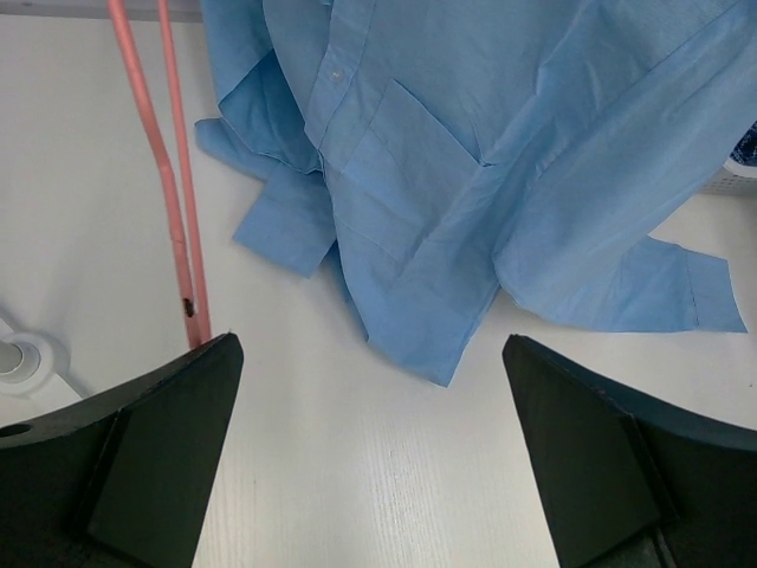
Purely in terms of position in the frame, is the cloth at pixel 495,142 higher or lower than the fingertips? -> higher
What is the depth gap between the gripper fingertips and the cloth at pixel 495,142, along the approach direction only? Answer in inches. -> 7.6
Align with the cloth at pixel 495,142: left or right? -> right
